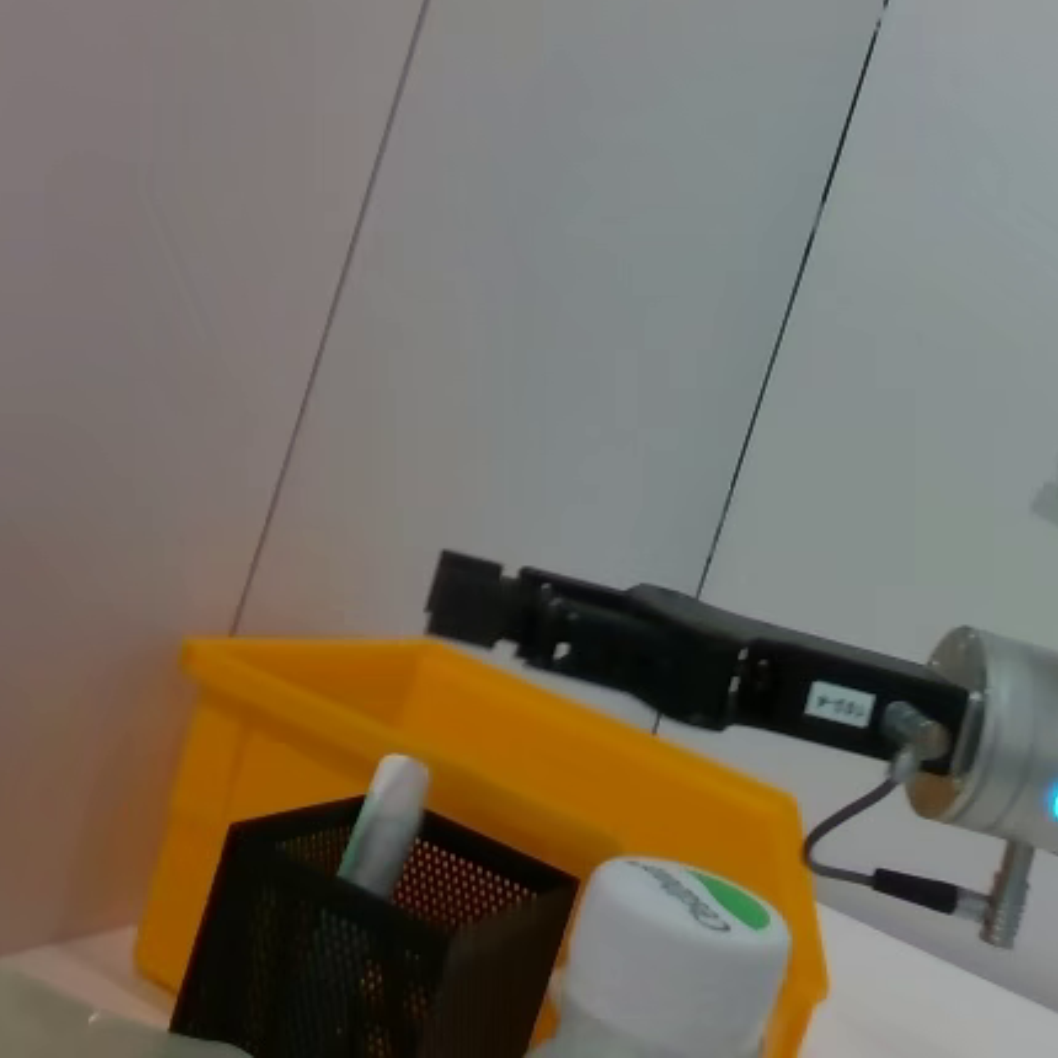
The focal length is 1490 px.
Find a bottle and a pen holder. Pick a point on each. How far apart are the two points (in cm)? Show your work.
Bottle: pixel (677, 953), depth ≈ 20.9 cm
Pen holder: pixel (311, 965), depth ≈ 37.9 cm
Offset across the image ≈ 11.4 cm
Depth offset = 37.9 - 20.9 = 17.0 cm
Distance = sqrt(offset across the image^2 + depth offset^2) = sqrt(11.4^2 + 17.0^2) = 20.5 cm
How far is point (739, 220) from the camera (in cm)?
82.7
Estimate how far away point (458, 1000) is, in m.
0.381
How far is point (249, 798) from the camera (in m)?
0.508
